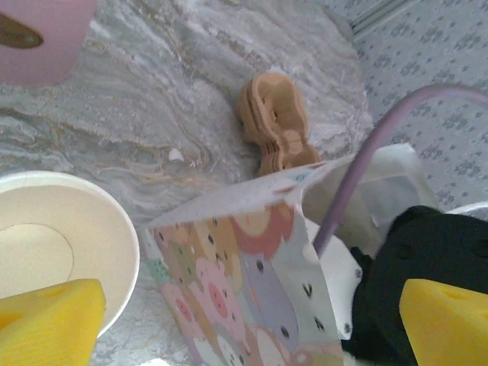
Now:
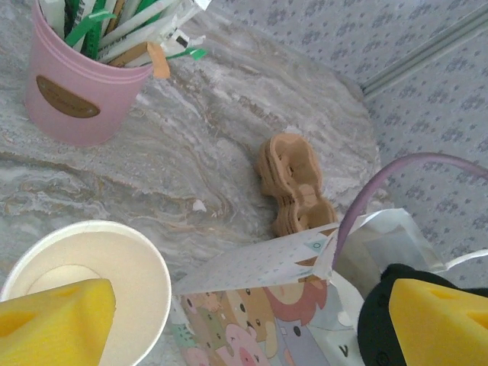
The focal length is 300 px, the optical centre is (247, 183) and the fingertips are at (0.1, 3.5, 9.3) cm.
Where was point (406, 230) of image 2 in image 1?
[404, 170]
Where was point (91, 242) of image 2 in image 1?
[39, 198]
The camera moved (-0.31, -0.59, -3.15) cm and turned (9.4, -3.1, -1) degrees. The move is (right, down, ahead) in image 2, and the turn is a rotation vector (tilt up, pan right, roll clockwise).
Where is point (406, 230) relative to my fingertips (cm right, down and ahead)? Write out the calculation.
In image 1: (404, 170)
Lens distortion: small
Corrected for the turn = (404, 170) rotated by (-9.4, 3.1, 1) degrees = (426, 223)
Disparity in x = 426 − 406 = 20 px
Pixels from centre = 426 − 247 = 179 px
Depth = (focal length × move right − pixels from centre × move ahead) / disparity = (300 × (-0.31) − 179 × (-3.15)) / 20 = (-93 − (-563.85)) / 20 = 470.85 / 20 = 23.5 cm
Right of the camera = (x − centre x) × depth / focal length = (406 − 247) × 23.5 / 300 = 12.5 cm
Down from the camera = (y − centre y) × depth / focal length = (230 − 183) × 23.5 / 300 = 3.7 cm
Offset = (right, down, depth) − fingertips = (12.5, 3.7, 23.5) − (0.1, 3.5, 9.3) = (12.4, 0.2, 14.2) cm
Would the fingertips close on that exact spot? no
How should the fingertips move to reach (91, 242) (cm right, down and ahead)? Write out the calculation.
In image 1: (39, 198)
Lens distortion: small
Corrected for the turn = (39, 198) rotated by (-9.4, 3.1, 1) degrees = (58, 243)
Disparity in x = 58 − 91 = -33 px
Pixels from centre = 58 − 247 = -189 px
Depth = (focal length × move right − pixels from centre × move ahead) / disparity = (300 × (-0.31) − (-189) × (-3.15)) / (-33) = (-93 − 595.35) / (-33) = -688.35 / (-33) = 20.9 cm
Right of the camera = (x − centre x) × depth / focal length = (91 − 247) × 20.9 / 300 = -10.9 cm
Down from the camera = (y − centre y) × depth / focal length = (242 − 183) × 20.9 / 300 = 4.1 cm
Offset = (right, down, depth) − fingertips = (-10.9, 4.1, 20.9) − (0.1, 3.5, 9.3) = (-11.0, 0.6, 11.6) cm
Would the fingertips close on that exact spot? no
